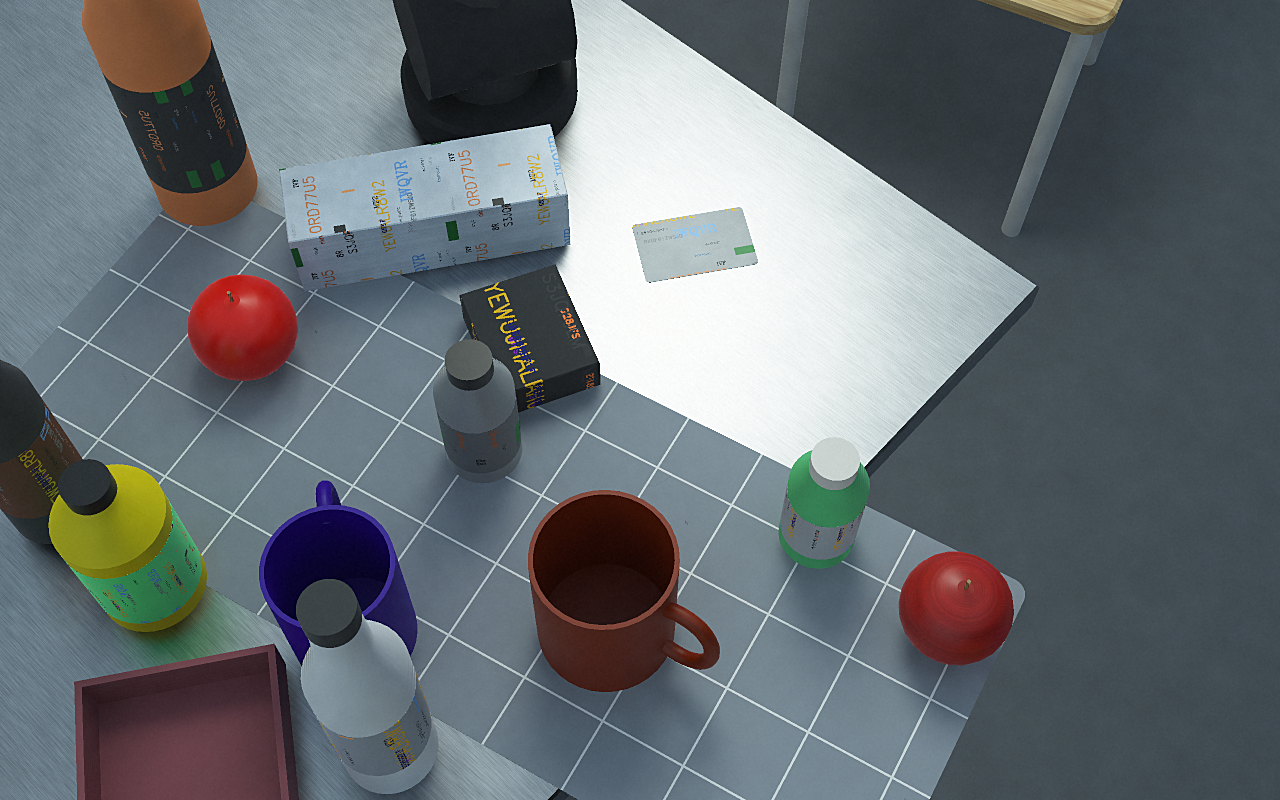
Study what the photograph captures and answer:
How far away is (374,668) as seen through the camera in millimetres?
798

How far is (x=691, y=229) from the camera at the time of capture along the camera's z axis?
114.8 cm

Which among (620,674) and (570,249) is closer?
(620,674)

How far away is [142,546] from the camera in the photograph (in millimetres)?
902

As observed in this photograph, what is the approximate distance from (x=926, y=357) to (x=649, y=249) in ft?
0.721

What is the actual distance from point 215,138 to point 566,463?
341 mm

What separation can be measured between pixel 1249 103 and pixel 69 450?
204.2 centimetres

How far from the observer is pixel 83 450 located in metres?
1.052

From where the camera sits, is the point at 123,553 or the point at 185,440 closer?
the point at 123,553

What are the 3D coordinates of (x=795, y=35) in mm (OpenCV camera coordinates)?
(221, -517, 2158)

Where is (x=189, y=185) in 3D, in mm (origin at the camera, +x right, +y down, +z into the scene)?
(-327, -156, 1104)

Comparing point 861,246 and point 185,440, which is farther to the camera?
point 861,246

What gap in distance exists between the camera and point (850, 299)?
1.119 m

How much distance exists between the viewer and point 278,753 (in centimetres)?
91.2

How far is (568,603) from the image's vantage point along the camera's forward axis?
0.994 m

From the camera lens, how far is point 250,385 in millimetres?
1079

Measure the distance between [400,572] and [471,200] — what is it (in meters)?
0.297
